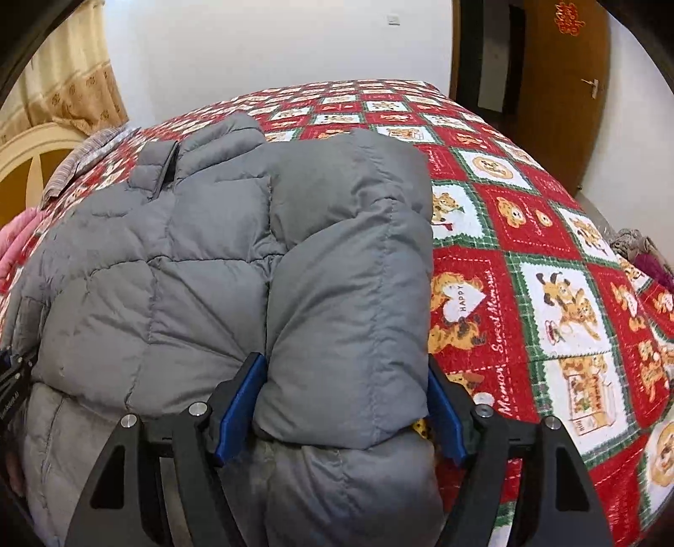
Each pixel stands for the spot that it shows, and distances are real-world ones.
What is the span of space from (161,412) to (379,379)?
8.9 centimetres

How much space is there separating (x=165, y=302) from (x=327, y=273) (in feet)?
0.279

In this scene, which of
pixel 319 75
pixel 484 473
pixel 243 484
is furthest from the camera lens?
pixel 319 75

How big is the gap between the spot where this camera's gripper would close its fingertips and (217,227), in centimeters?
10.1

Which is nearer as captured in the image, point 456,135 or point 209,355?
point 209,355

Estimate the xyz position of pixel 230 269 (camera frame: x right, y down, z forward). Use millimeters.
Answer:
(-52, -10, 118)

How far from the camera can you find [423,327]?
0.093 m

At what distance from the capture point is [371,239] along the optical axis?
0.330ft

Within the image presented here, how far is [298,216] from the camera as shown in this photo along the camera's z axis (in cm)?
12.6

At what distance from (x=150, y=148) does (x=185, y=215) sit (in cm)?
22.4

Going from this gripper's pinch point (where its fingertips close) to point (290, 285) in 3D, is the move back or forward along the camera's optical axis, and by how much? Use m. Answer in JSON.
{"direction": "back", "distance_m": 0.026}

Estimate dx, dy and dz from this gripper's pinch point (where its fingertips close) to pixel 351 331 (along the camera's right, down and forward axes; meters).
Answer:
(0.003, -0.023, -0.044)

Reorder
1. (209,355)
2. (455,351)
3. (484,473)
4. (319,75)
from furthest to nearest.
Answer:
(319,75) > (455,351) > (209,355) > (484,473)

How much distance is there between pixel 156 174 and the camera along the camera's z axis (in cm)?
21.8

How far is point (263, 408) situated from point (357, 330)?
0.147 ft

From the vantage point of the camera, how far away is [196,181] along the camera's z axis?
202 mm

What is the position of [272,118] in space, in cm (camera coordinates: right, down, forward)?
(-13.2, -33.8, 41.9)

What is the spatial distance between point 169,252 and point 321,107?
1.587 feet

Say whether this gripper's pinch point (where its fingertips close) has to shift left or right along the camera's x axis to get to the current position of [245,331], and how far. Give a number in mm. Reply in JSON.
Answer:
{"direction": "left", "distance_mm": 42}

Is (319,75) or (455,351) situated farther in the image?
(319,75)

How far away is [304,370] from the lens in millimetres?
84

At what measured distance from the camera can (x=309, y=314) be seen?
9.4 centimetres

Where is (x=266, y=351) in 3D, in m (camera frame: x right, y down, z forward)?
(-0.031, 0.026, 0.106)

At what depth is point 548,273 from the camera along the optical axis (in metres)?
0.146

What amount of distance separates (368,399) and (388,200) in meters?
0.084

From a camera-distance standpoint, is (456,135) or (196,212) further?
(456,135)

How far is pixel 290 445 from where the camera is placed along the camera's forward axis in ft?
0.255
